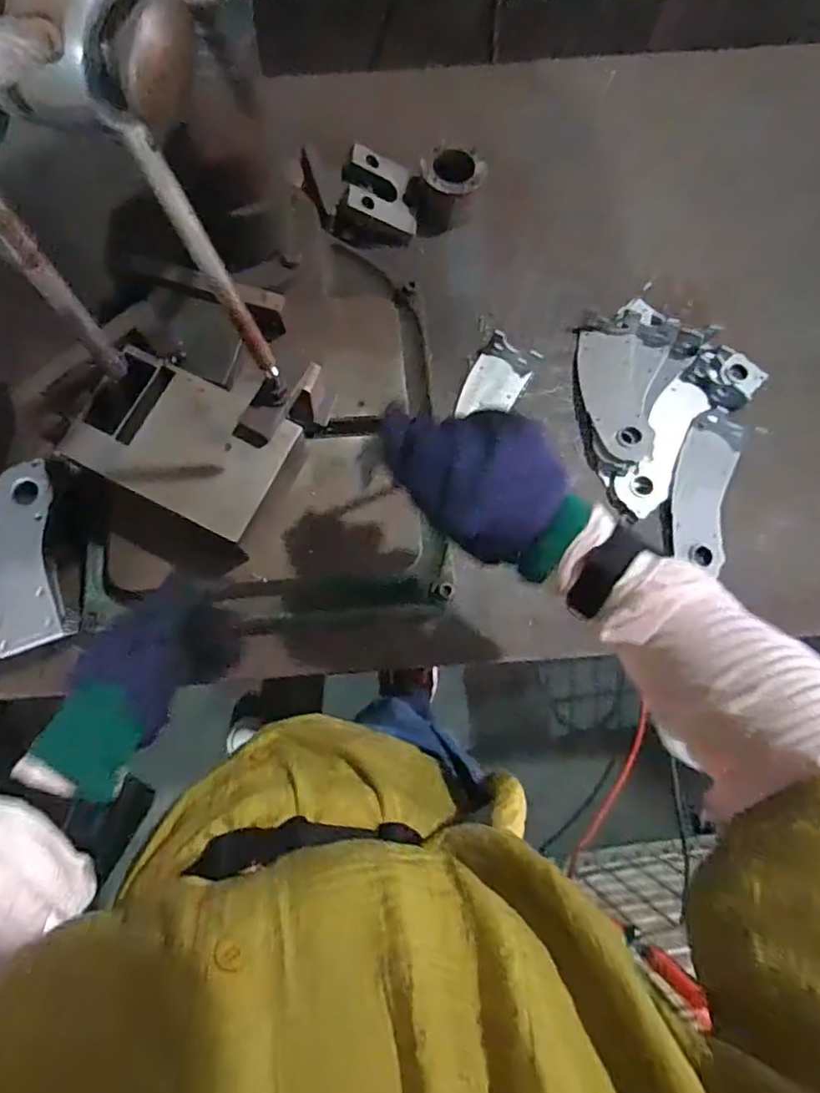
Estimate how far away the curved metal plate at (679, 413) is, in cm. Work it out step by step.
Edge pixels: (742, 354), (615, 505)
Physical size: about 21.8 cm
Apparent size = sqrt((742 - 615)^2 + (505 - 354)^2) = 197 px
Focal length: about 610 px
Depth = focal length * physical size / apparent size = 610 * 21.8 / 197 = 67.5 cm
